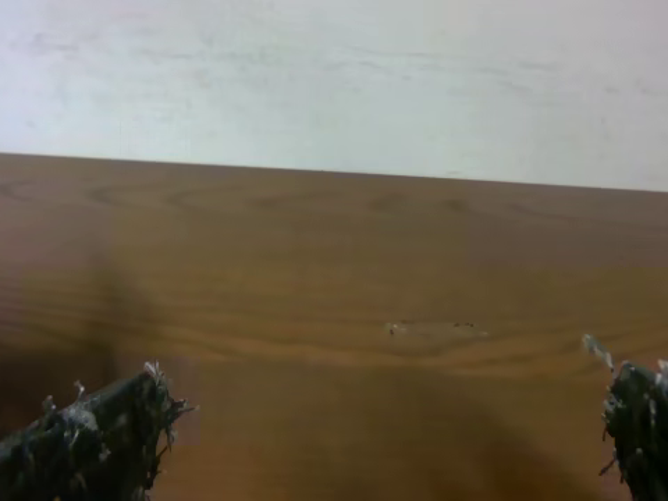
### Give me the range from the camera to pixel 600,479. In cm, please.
roughly 24.7 cm

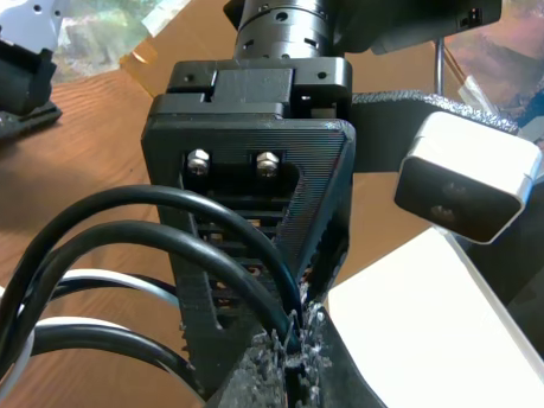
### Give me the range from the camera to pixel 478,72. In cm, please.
roughly 88.6 cm

